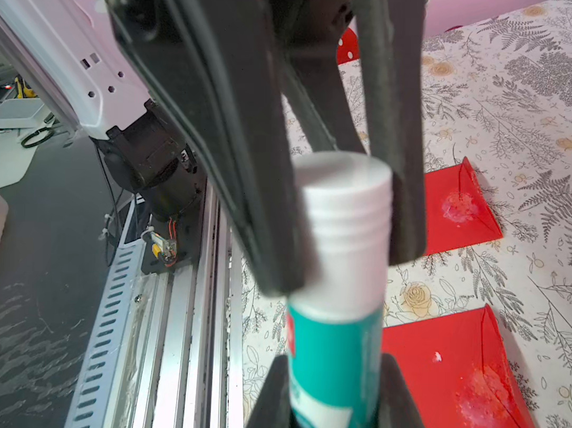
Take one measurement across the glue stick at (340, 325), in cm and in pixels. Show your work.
Real span ≈ 1.8 cm
Edge pixels: (287, 323), (381, 327)
Apparent span = √((381 - 287)² + (327 - 323)²) = 94 px
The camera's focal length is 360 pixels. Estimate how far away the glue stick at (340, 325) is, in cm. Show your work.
Depth = focal length × real span / apparent span = 360 × 1.8 / 94 = 6.9 cm
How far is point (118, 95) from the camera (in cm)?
38.0
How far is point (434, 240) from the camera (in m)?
0.393
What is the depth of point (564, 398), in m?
0.277
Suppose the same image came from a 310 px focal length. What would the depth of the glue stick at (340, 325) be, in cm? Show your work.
Depth = focal length × real span / apparent span = 310 × 1.8 / 94 = 5.9 cm
